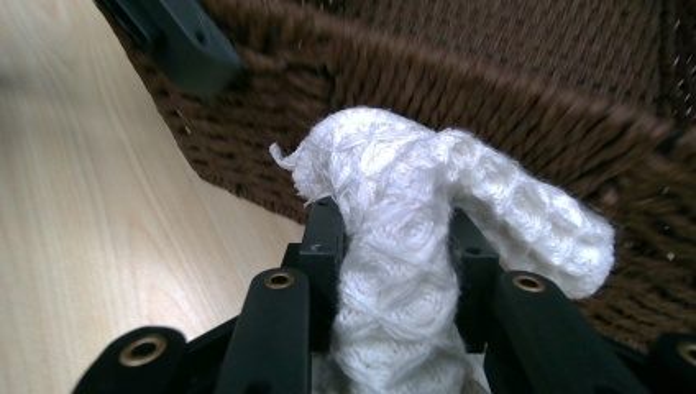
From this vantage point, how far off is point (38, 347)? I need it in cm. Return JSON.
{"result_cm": 15.8}
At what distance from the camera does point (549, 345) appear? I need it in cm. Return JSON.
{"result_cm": 5.3}
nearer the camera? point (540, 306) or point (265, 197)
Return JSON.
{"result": "point (540, 306)"}
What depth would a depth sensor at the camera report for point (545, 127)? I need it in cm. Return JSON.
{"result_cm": 8.4}
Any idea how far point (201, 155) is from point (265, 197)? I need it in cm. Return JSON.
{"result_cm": 3.8}
